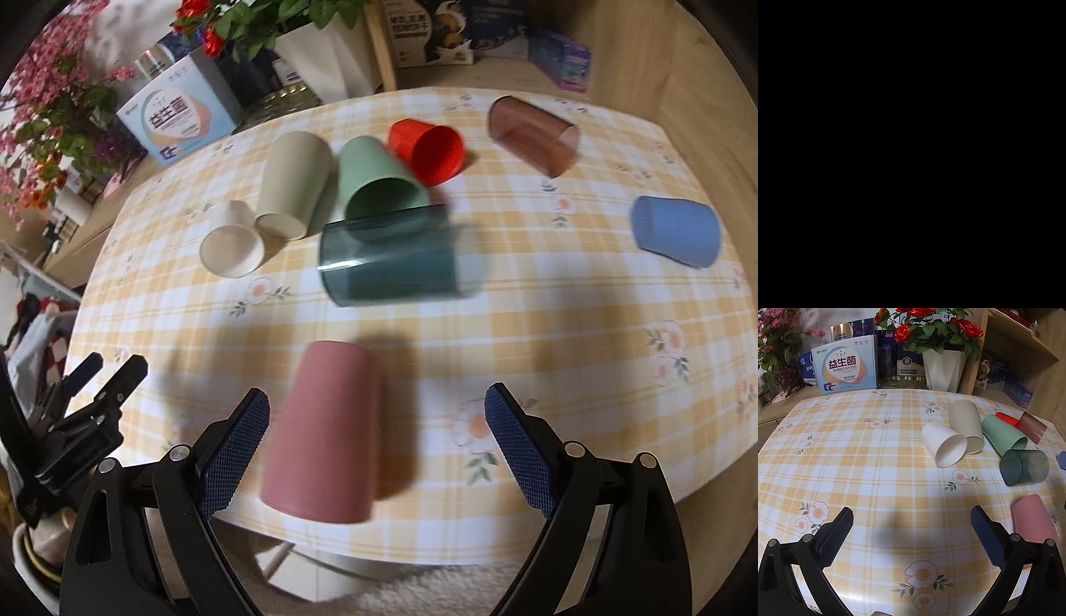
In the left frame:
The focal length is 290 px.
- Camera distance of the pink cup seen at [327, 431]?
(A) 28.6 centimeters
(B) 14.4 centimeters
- B
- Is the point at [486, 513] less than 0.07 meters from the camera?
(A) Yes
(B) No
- B
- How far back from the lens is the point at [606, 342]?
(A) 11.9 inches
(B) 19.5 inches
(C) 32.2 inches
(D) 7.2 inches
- D
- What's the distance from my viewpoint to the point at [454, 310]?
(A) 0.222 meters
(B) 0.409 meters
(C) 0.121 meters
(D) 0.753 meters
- A
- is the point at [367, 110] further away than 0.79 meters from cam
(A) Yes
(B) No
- B
